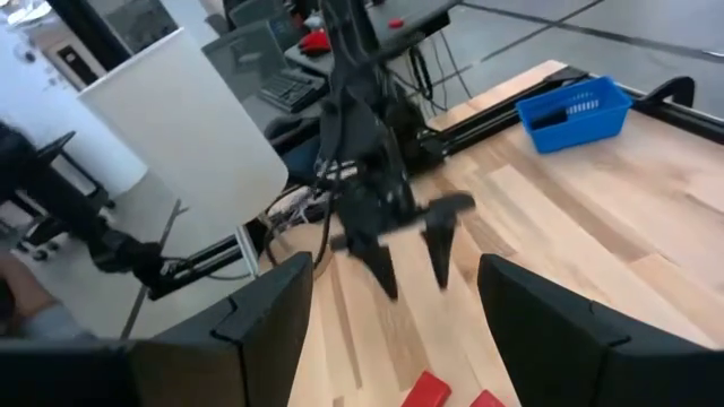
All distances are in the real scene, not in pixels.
The distance separating the spot at pixel 119,328 and the spot at pixel 479,252 is roughly 2.67 m.
The depth at the spot at pixel 351,327 is 0.54 m.
In this photo, of the spot at pixel 466,27 and the spot at pixel 119,328, the more distant one is the spot at pixel 466,27.
Between the spot at pixel 479,252 and the spot at pixel 300,89, the nearer to the camera turns out to be the spot at pixel 479,252.
From the look of it, the spot at pixel 138,304 is 2.53 m from the camera.
The spot at pixel 147,236 is at a depth of 3.20 m.
